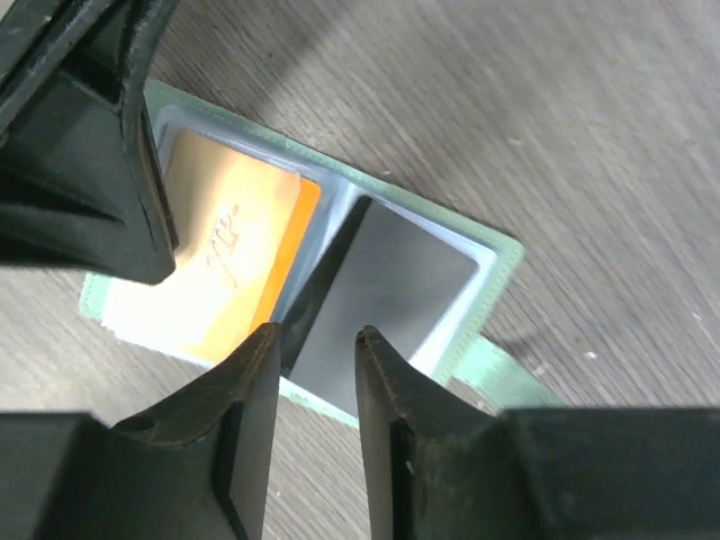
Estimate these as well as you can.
Q1. I want to know how far the point at (91, 243) is from the camera. Tell me briefly.
A1. About 5.6 inches.

Q2. how far away is the point at (696, 393) from the camera in this shot
Tell me briefly.
A2. The point at (696, 393) sits about 8.2 inches away.

Q3. Is the point at (96, 271) in front of the point at (313, 257), as seen from the camera? Return a boolean.
A3. true

Q4. Which object, the point at (323, 425) or the point at (397, 242), has more distance to the camera? Tell me briefly.
A4. Probably the point at (323, 425).

